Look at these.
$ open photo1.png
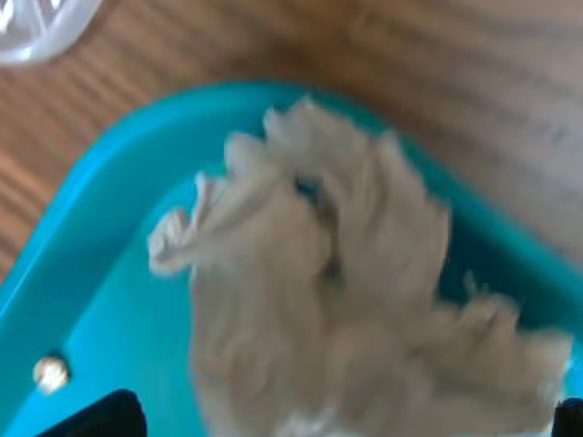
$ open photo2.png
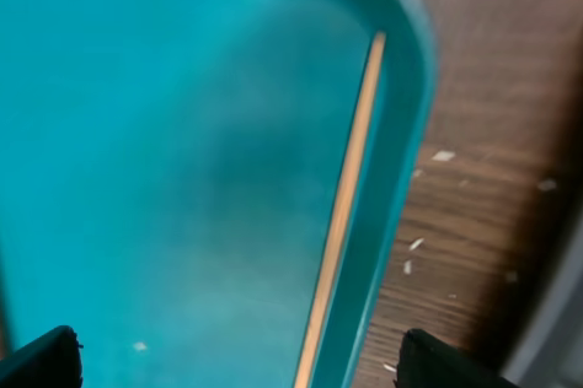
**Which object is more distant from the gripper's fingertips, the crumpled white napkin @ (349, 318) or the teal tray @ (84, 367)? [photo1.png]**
The teal tray.

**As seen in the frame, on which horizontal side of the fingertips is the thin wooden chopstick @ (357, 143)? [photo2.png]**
Right.

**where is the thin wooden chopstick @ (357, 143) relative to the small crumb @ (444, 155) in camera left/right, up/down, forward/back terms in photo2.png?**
Left: 34 mm / up: 5 mm / forward: 3 mm.

